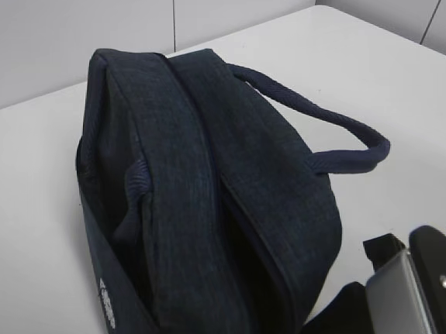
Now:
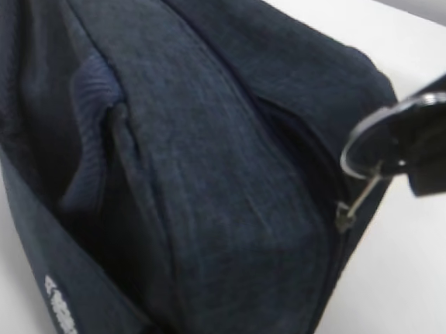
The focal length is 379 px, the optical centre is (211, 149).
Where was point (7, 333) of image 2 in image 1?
[82, 298]
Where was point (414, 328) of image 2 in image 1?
out of view
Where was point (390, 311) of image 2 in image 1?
out of view
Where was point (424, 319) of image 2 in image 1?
out of view
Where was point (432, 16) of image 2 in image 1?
out of view
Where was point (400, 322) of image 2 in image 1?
out of view
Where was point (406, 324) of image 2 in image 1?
out of view
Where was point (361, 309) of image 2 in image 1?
out of view
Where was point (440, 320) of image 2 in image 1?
out of view
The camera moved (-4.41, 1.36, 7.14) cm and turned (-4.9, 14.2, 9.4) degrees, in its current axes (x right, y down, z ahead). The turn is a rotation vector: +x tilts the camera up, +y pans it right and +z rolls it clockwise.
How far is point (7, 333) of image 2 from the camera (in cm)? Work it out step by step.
In image 1: (82, 298)
Lens distortion: small
Corrected for the turn = (82, 298) rotated by (4.9, -14.2, -9.4) degrees = (-1, 305)
Parallax in y = 305 - 333 = -28 px
Pixels from centre = 305 - 149 = 156 px
Depth = (focal length * move down - pixels from centre * move ahead) / parallax = (379 * 1.36 - 156 * 7.14) / (-28) = (515.44 - 1113.84) / (-28) = -598.4 / (-28) = 21.4 cm
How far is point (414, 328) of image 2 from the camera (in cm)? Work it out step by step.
In image 1: out of view, so can't triangulate
Depth: about 23.3 cm
